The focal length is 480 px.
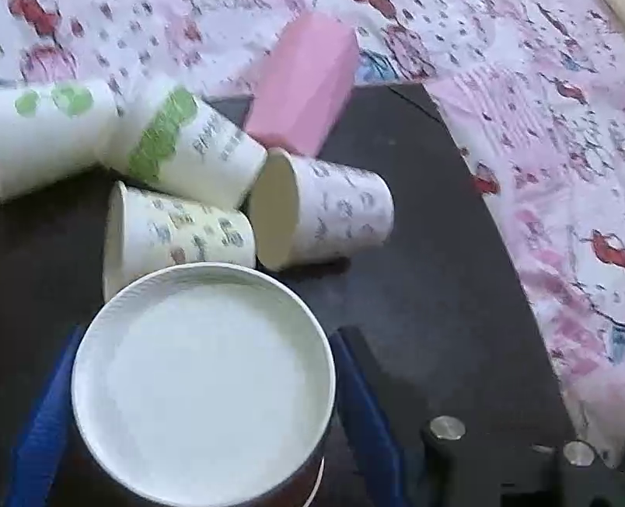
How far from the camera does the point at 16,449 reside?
6.5 cm

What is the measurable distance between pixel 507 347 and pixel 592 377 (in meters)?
0.097

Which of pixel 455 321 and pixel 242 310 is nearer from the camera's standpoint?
pixel 242 310

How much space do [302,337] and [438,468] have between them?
4.3 cm

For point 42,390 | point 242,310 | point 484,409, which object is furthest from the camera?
point 484,409

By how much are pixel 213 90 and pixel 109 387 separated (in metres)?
0.308

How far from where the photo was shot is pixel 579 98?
50.8 centimetres

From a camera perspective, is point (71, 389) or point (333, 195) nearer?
point (71, 389)

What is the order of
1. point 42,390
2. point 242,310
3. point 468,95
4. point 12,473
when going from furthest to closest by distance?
point 468,95 → point 242,310 → point 42,390 → point 12,473

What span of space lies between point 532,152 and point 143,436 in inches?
17.60

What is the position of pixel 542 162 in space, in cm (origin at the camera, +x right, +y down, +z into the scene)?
(23.4, -8.3, 43.4)

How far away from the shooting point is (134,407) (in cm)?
9.0

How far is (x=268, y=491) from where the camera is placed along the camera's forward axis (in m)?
0.087

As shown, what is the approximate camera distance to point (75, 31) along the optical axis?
31.9 cm

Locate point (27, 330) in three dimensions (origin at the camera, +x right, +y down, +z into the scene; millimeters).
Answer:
(-158, 47, 235)

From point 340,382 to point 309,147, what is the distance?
0.217 meters

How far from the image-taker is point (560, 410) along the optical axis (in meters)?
0.351

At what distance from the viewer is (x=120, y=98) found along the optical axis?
26.2 centimetres

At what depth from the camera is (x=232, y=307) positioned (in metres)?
0.105

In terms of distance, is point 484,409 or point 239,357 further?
point 484,409

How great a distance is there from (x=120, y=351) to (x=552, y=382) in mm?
370

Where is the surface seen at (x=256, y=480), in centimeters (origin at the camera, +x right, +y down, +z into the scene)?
(-0.9, 4.5, 8.7)

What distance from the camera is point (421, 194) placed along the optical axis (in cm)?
38.2
